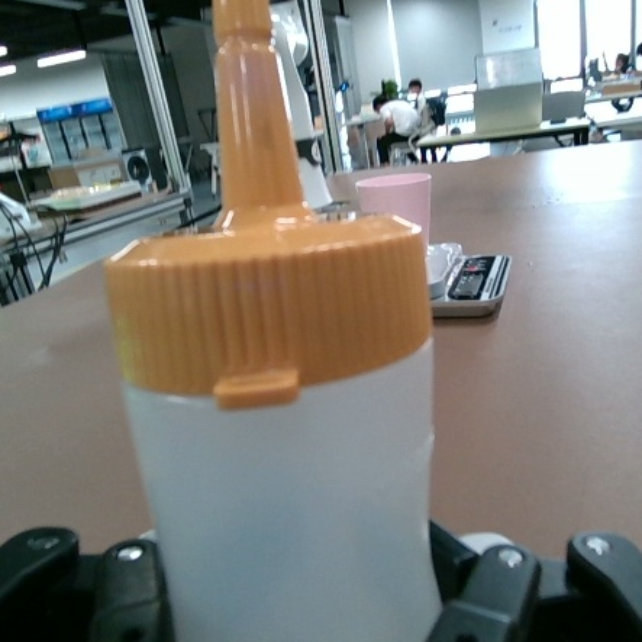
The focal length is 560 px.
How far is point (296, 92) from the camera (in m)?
1.10
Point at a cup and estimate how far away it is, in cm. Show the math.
Location: (397, 193)
Endpoints: (360, 206), (430, 208)
Size in pixels = sqrt((430 - 360)^2 + (208 - 206)^2) = 70 px
Actual size ≈ 6.9 cm
Distance from the camera = focal length * actual size / size in pixels = 560 * 6.9 / 70 = 55.2 cm
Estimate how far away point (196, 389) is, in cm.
7.7
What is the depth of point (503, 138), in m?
2.71
